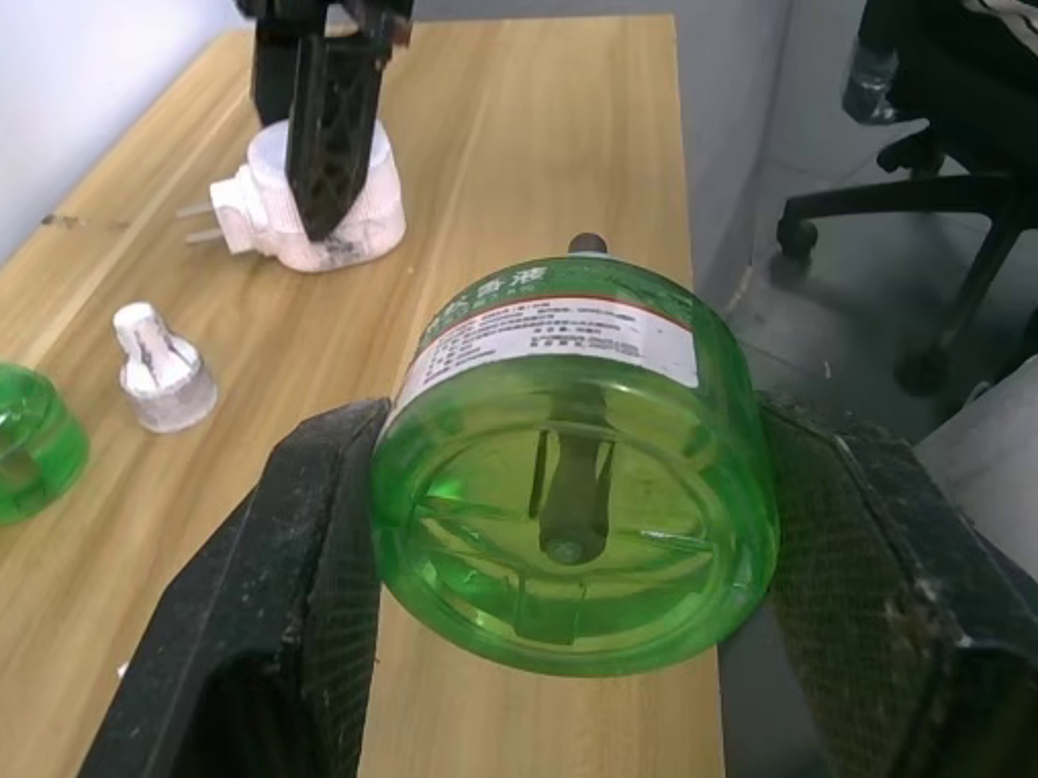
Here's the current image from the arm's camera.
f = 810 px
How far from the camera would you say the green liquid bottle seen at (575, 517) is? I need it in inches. 3.4in
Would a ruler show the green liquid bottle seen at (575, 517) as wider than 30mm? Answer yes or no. yes
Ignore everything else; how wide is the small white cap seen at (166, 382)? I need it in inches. 1.0in
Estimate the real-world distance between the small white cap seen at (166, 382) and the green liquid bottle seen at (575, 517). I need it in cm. 20.1cm
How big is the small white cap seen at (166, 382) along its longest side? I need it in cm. 4.3cm
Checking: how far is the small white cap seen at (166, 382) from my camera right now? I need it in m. 0.254m
